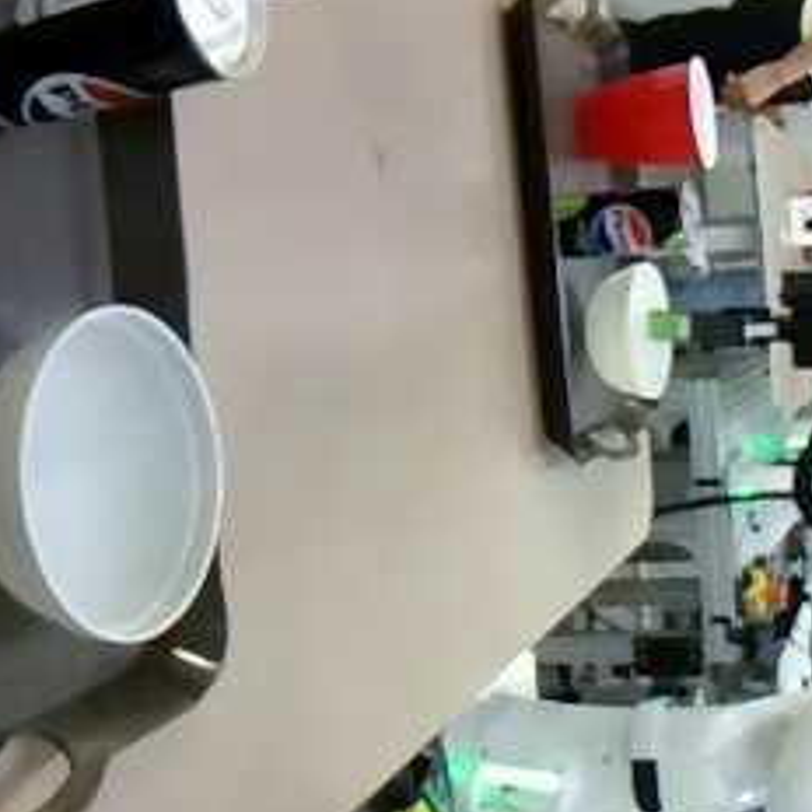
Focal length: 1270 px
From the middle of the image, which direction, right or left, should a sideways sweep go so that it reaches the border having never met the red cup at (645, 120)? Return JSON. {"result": "left"}
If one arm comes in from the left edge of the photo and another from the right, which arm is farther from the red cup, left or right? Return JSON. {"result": "left"}
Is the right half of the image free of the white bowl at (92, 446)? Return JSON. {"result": "yes"}
